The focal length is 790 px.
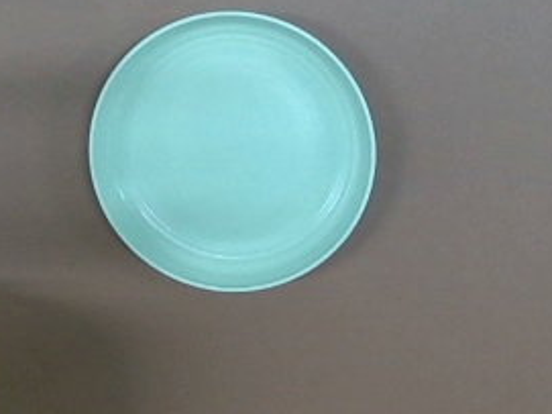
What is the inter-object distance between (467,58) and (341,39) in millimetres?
91

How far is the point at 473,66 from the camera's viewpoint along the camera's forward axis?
0.554m

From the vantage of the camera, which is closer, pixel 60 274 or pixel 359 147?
pixel 359 147

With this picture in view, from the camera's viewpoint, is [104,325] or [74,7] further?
[104,325]

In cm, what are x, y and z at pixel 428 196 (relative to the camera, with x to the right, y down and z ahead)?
(11.3, -0.8, 58.0)

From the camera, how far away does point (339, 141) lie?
1.827 ft

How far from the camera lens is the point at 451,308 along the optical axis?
60.5cm

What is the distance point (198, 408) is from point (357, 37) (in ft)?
1.031

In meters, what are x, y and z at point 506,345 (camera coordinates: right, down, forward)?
(0.178, 0.107, 0.612)

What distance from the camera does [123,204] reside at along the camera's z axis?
56.5 centimetres

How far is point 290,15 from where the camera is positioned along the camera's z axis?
54.6 cm

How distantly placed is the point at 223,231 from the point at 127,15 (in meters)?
0.169

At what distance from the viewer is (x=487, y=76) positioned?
556 millimetres

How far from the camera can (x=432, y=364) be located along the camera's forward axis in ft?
2.026

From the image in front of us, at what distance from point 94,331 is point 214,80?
21.9 centimetres

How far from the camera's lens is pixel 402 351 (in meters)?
0.615

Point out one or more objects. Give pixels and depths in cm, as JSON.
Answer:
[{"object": "green plate", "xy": [233, 149], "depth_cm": 56.3}]
